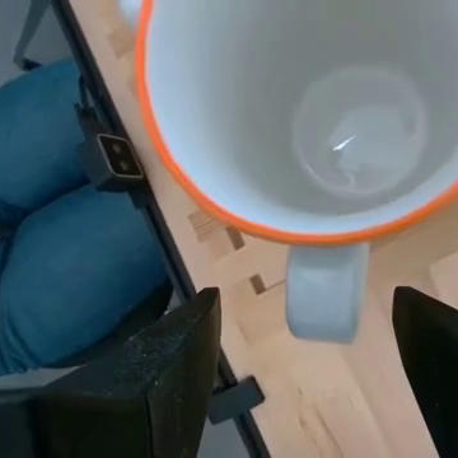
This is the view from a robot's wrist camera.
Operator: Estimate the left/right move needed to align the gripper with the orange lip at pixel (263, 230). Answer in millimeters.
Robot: Close to 12 mm left.
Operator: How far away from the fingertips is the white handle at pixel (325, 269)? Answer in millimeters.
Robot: It measures 16 mm.
